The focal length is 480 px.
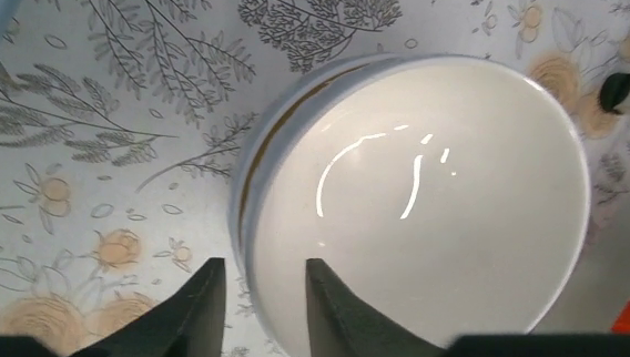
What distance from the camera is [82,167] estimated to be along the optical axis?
0.20 meters

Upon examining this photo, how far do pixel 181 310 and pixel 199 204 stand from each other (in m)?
0.13

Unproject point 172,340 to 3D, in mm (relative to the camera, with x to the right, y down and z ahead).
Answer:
(-24, 28, 78)

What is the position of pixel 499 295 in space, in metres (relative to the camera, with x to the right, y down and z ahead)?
(0.069, 0.044, 0.182)

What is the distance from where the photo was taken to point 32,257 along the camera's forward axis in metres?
0.20

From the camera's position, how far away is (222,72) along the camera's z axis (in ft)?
0.68

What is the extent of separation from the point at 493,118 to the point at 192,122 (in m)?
0.12

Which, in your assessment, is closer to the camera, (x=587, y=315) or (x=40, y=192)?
(x=40, y=192)

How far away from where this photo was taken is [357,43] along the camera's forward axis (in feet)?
0.74

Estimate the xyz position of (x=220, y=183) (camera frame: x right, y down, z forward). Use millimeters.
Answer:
(-45, 2, 221)

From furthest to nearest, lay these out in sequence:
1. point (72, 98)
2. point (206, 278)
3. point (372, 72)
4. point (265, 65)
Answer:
point (265, 65), point (72, 98), point (372, 72), point (206, 278)

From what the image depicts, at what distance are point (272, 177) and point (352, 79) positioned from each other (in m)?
0.04

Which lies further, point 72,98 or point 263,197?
point 72,98

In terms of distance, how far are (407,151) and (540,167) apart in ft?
0.15

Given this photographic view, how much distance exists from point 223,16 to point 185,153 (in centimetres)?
6.1

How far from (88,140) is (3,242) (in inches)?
2.31

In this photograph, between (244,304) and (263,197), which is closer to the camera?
(263,197)

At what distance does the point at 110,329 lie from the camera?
8.74 inches

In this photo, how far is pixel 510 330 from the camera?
0.18 m

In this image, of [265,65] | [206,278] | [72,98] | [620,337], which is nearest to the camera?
[620,337]

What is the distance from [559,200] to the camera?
167 mm

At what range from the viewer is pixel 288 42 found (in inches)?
8.47

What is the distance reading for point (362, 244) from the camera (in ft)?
0.62
